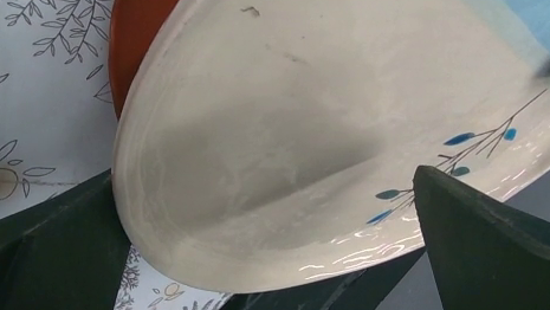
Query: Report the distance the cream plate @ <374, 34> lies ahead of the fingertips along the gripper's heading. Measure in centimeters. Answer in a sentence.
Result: Depth-wise, along the approach, the cream plate @ <374, 34> lies in front of the fingers by 1.4 cm.
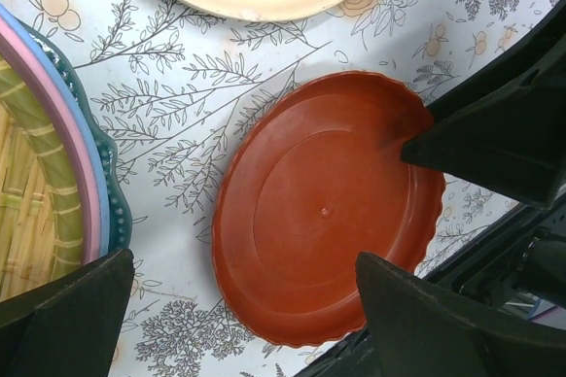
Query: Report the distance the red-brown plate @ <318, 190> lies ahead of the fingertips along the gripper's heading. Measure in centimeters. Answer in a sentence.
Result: Depth-wise, along the approach, the red-brown plate @ <318, 190> lies in front of the fingers by 8.3 cm.
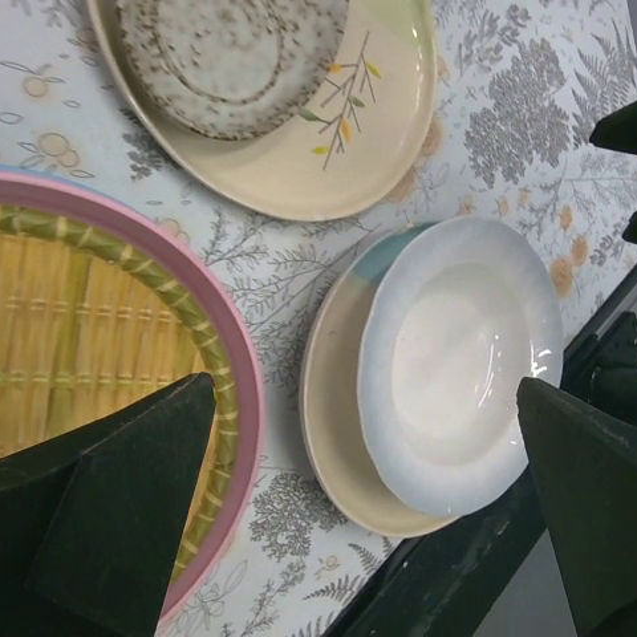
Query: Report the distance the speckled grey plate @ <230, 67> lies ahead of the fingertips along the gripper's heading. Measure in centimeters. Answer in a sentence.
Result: Depth-wise, along the approach, the speckled grey plate @ <230, 67> lies in front of the fingers by 18.1 cm.
